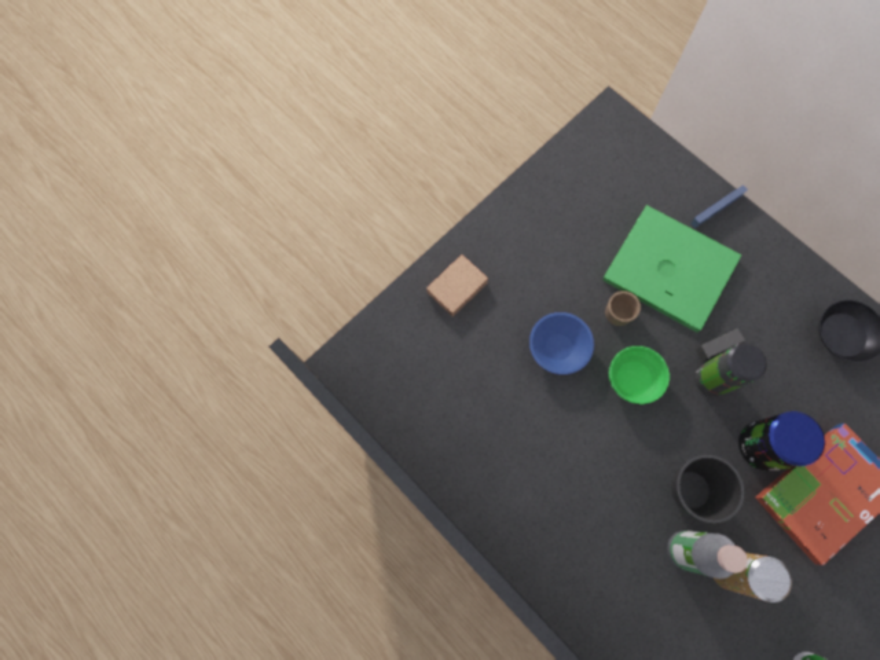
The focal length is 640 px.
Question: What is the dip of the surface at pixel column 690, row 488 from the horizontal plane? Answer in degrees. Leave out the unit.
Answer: 0

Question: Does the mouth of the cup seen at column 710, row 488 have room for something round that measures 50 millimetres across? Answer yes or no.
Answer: yes

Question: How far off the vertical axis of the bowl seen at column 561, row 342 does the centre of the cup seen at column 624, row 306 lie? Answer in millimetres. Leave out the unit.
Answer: 113

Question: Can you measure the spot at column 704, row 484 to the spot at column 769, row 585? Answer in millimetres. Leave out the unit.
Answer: 182

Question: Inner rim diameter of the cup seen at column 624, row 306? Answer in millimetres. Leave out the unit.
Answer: 43

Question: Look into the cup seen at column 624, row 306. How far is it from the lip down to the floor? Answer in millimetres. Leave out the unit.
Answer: 31

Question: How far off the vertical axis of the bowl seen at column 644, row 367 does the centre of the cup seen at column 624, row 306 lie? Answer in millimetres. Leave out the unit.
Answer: 109

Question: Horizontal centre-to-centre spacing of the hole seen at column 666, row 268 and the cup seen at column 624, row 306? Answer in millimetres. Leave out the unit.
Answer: 105

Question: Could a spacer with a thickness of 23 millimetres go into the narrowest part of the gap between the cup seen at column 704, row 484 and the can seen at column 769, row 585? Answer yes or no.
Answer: yes

